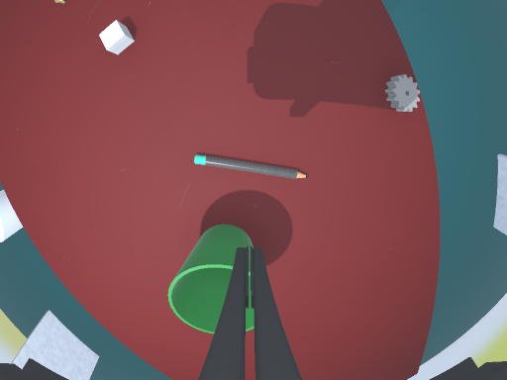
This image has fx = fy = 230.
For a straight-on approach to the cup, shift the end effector 0.045 metres left and 0.123 metres down.
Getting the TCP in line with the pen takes 0.002 metres left and 0.006 metres up.
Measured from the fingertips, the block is 0.231 metres away.
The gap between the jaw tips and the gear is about 0.238 metres.
